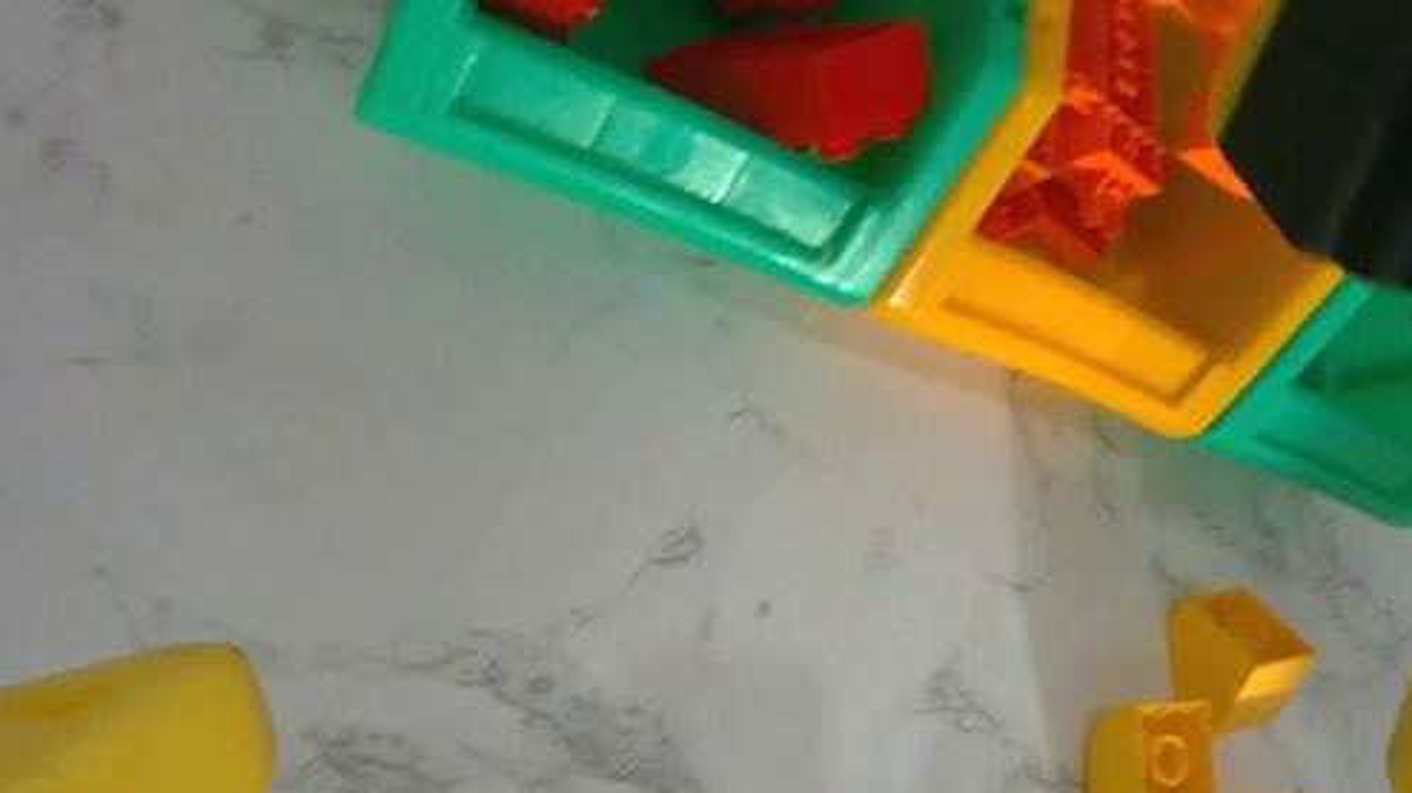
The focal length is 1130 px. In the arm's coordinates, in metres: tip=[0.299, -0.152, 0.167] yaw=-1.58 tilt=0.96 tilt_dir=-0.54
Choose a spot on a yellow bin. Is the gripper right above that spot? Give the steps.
Yellow bin: pixel (1161, 336)
Going straight down, the gripper lands at: (359, 677)
Error right in the image: about 0.185 m
Error up in the image: about 0.092 m
Image right, in the arm's axes = (cos(yaw), sin(yaw)) = (cos(-1.58), sin(-1.58)) = (-0.009, -1.000)
Image up, in the arm's axes = (-sin(yaw), cos(yaw)) = (1.000, -0.009)
Move = error right * image right + error up * image up = 0.185 * (-0.009, -1.000) + 0.092 * (1.000, -0.009) = (0.090, -0.186) m
Goal = tip + move = (0.299, -0.152) + (0.090, -0.186) = (0.389, -0.338) m
Length of the move = sqrt(0.090^2 + (-0.186)^2) = 0.207 m
Lined up (within 0.02 m)? 0.207 >= 0.02, so no
